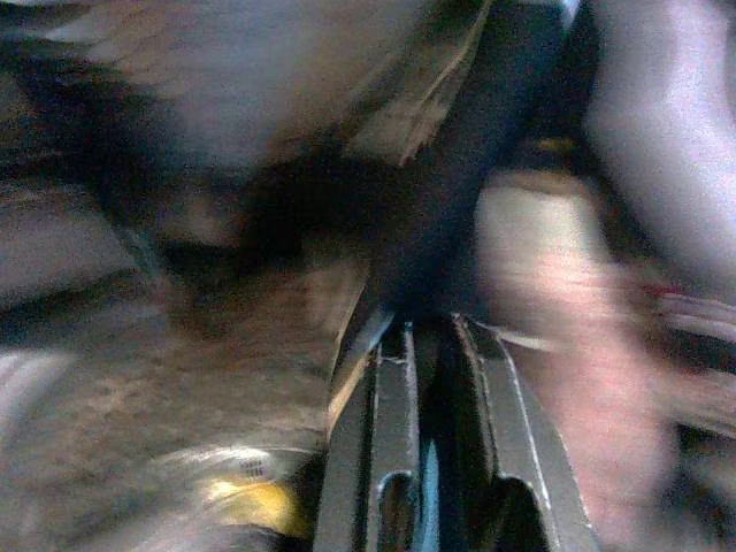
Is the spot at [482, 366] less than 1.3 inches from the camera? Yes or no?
no
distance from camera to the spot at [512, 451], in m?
0.068 metres
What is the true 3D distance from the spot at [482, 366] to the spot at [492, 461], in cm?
1.7 centimetres
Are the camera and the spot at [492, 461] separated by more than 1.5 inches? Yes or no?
yes
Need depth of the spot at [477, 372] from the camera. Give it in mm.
80 millimetres
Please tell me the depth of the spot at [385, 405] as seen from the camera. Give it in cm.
7.5 centimetres
